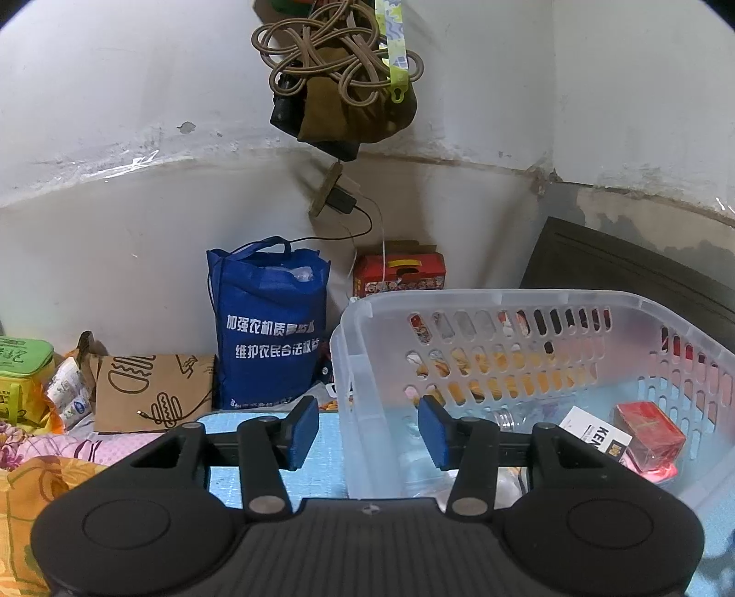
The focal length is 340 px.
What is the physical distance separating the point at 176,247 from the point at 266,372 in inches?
13.50

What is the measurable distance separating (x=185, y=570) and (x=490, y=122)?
1132mm

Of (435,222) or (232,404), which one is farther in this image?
(435,222)

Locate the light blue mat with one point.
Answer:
(322, 478)

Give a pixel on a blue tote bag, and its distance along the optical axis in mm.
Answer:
(271, 322), 671 mm

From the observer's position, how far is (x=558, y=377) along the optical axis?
0.832ft

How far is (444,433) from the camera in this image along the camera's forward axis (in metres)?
0.10

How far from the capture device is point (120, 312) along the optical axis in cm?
64.5

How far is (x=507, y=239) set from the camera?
1.08m

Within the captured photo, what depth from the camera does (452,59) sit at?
71.9cm

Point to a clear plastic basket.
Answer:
(506, 299)

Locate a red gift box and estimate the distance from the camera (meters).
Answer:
[400,271], 0.894 meters

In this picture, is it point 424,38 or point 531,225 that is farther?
point 531,225

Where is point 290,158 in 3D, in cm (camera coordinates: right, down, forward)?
(-17.3, -38.0, 68.5)

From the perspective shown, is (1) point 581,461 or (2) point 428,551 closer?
(2) point 428,551

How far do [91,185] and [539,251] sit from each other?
133.8 centimetres

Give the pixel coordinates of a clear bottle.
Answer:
[506, 418]

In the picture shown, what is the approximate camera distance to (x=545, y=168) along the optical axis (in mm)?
1022

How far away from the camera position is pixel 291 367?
2.377 feet

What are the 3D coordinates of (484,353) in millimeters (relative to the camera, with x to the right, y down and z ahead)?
(83, 18, 235)

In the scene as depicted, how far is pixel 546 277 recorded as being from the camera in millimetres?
1067

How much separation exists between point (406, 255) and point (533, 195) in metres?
0.57

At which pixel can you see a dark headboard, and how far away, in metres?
(634, 276), 0.786 metres
